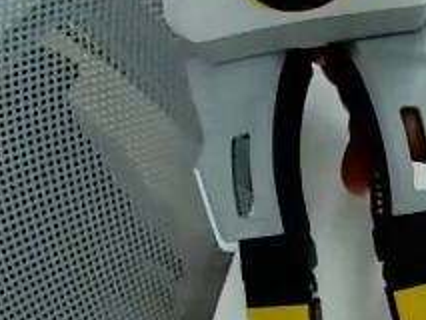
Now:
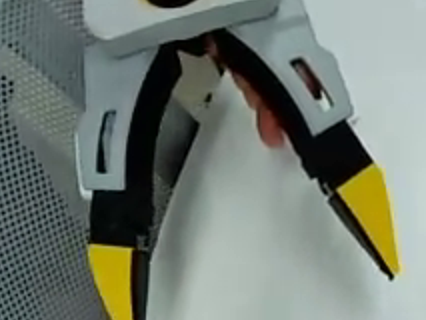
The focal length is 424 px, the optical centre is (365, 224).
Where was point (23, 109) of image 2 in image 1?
[90, 94]
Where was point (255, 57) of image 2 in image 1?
moved
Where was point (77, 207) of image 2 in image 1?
[145, 205]
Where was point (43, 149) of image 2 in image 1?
[111, 140]
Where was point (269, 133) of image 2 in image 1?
moved
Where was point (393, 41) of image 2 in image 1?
out of view
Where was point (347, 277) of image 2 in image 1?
out of view
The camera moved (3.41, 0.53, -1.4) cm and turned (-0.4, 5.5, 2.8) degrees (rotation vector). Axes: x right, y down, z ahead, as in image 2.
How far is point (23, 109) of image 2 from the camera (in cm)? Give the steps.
In image 1: (90, 94)
Lens distortion: too large to triangulate
Estimated depth ≈ 16.7 cm
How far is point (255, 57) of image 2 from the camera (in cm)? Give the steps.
In image 1: it moved, so can't triangulate
Estimated depth ≈ 16.1 cm
